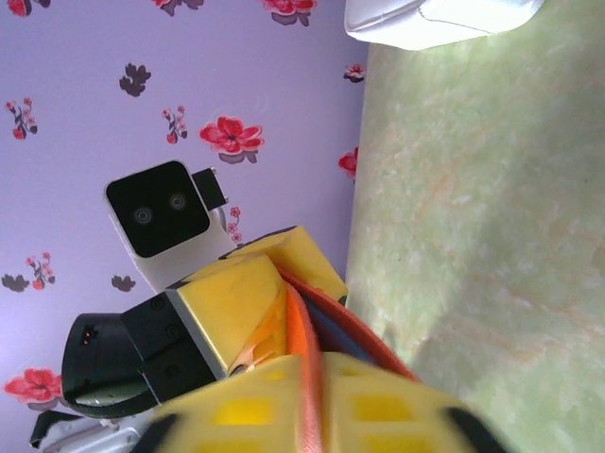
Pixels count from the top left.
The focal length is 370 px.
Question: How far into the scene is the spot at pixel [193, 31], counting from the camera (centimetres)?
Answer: 64.9 centimetres

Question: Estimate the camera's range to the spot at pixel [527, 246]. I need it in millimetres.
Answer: 303 millimetres

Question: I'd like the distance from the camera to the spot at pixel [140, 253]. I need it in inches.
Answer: 7.0 inches

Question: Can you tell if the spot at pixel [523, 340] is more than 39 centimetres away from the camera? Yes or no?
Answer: no

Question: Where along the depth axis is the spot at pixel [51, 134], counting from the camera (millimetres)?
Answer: 623 millimetres

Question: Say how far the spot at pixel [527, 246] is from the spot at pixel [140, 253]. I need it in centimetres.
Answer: 29.3 centimetres

